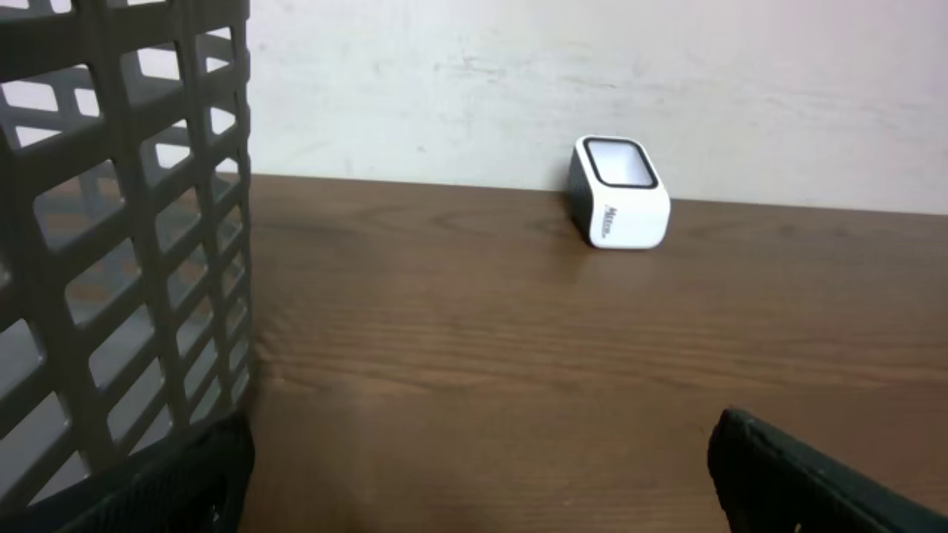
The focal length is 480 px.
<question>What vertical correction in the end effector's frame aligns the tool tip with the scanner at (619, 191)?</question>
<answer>Down: 0.071 meters.</answer>
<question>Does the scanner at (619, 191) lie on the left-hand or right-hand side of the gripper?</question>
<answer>Right.</answer>
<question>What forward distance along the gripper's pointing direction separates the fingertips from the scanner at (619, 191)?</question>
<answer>About 0.396 meters.</answer>
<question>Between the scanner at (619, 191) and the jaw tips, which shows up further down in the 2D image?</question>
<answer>The jaw tips.</answer>
